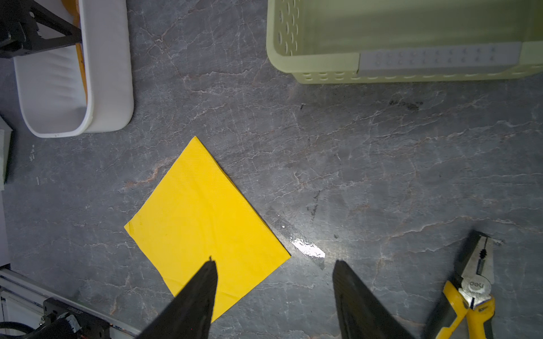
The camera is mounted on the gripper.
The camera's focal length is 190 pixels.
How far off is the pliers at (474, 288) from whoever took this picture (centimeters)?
It's about 17.0 centimetres away.
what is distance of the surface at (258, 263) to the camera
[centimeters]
The camera is 25.2 centimetres from the surface at (258, 263).
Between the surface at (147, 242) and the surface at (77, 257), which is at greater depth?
The surface at (77, 257), I'd say.
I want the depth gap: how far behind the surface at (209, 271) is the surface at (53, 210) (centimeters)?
The surface at (53, 210) is farther by 31.0 centimetres.
